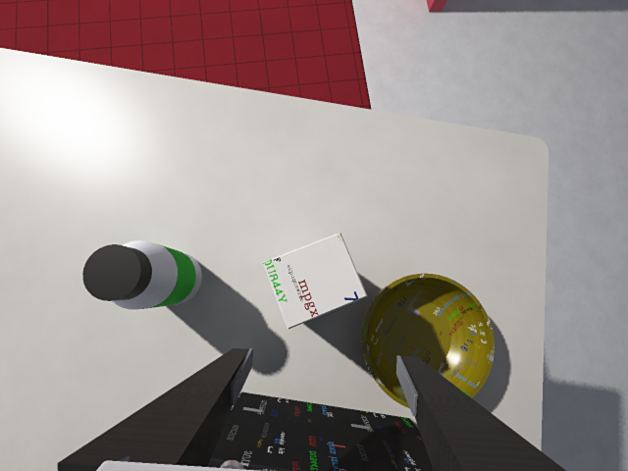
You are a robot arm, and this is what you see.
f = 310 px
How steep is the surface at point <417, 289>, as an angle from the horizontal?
41 deg
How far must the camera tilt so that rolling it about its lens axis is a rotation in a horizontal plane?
10 deg
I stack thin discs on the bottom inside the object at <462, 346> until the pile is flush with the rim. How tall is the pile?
2.7 centimetres
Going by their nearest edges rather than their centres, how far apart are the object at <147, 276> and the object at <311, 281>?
5.9 centimetres
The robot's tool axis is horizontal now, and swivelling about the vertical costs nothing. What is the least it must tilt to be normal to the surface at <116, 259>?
90 deg
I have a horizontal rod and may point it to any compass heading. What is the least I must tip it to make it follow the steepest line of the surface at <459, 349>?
39 deg
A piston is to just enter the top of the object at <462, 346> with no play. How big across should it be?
8.9 centimetres
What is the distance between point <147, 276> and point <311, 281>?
9.2 centimetres
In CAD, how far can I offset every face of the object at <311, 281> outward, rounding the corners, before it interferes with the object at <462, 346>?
1.7 centimetres
